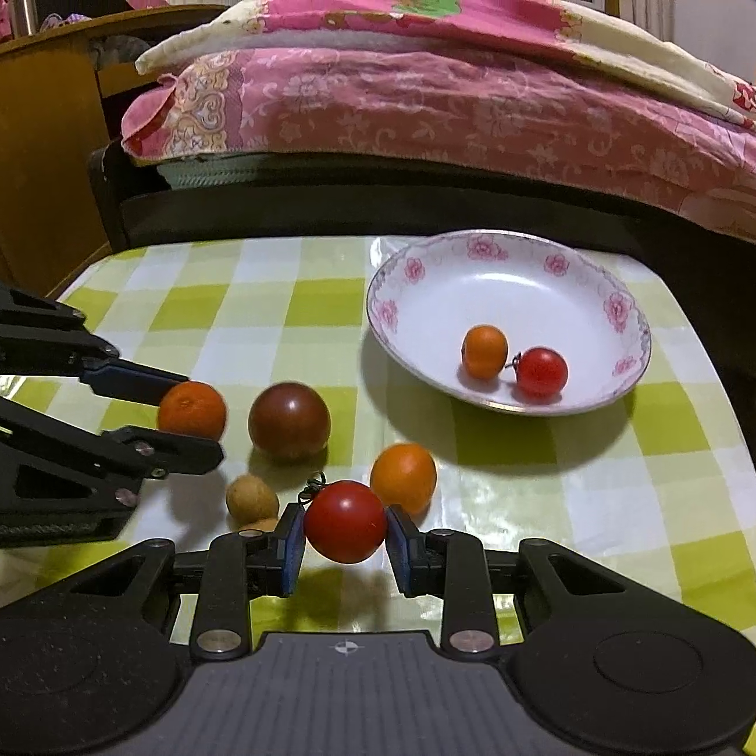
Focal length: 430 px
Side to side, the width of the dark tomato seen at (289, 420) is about 4.3 centimeters.
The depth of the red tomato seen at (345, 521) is 13.2 centimeters.
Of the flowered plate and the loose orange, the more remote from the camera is the flowered plate.
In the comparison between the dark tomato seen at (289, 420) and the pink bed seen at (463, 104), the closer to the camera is the dark tomato.
